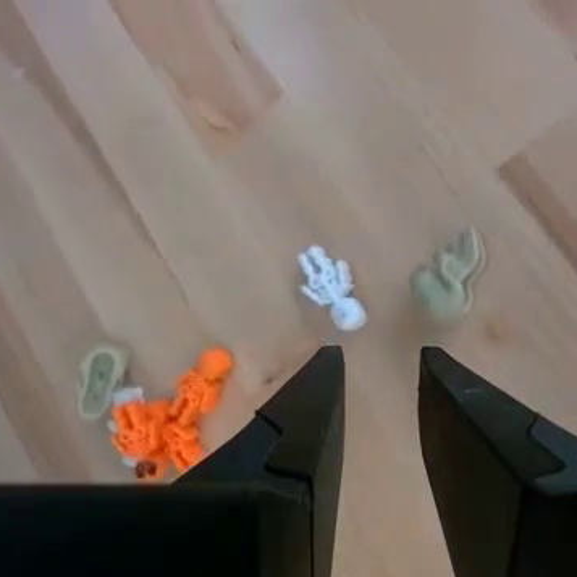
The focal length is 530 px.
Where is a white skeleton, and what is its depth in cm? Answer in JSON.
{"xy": [332, 290], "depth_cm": 19.6}
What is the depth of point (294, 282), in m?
0.212
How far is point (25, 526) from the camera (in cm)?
3.4
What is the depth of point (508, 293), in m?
0.184
